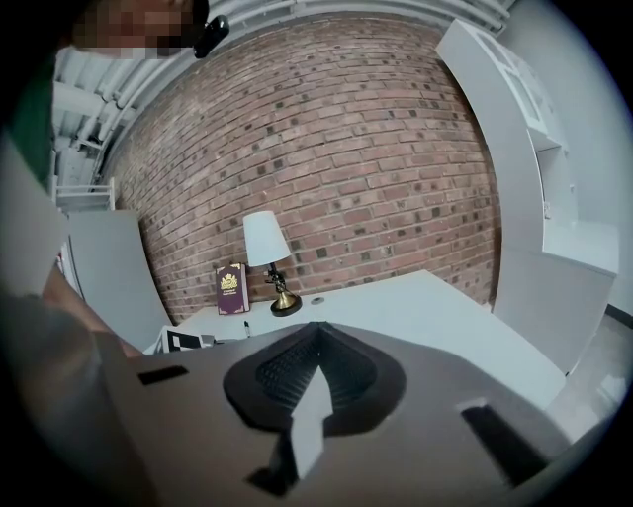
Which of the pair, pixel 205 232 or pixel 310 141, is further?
pixel 205 232

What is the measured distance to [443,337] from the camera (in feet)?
0.798

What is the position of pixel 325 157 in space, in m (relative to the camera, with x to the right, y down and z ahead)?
(0.027, -0.378, 0.546)

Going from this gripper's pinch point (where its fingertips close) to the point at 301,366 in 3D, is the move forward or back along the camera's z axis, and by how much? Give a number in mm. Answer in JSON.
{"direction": "back", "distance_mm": 25}

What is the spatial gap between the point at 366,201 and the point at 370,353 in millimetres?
588

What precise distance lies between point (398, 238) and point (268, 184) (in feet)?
1.959

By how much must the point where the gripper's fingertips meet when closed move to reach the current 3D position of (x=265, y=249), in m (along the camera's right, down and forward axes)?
(-0.170, -0.060, 0.366)

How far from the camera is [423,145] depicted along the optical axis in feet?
1.609

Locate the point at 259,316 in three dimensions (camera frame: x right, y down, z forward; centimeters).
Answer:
(-23.9, 26.3, 54.5)

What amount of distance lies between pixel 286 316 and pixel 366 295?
306 millimetres

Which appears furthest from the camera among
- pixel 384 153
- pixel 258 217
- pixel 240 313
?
pixel 240 313

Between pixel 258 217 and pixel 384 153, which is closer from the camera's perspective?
pixel 258 217

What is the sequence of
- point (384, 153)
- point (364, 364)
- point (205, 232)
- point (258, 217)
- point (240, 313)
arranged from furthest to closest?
point (205, 232)
point (240, 313)
point (384, 153)
point (258, 217)
point (364, 364)

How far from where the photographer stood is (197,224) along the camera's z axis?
65.0 cm

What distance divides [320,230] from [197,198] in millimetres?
667

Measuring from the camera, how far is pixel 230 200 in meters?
0.612

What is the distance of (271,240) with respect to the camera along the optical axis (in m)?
0.480

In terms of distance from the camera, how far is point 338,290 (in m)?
0.620

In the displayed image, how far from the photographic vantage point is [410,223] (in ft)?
1.868

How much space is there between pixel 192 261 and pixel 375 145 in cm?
109.5

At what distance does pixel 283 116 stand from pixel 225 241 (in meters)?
0.640

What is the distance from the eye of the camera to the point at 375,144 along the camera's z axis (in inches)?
20.29

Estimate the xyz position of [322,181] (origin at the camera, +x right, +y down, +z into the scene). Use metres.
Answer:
(0.015, -0.280, 0.568)

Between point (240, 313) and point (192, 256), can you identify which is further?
point (192, 256)

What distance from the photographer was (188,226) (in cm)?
65.7

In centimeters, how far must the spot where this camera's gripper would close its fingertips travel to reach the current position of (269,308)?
56.5

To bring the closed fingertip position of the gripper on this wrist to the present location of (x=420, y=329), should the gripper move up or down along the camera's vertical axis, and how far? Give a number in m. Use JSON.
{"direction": "down", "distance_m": 0.135}
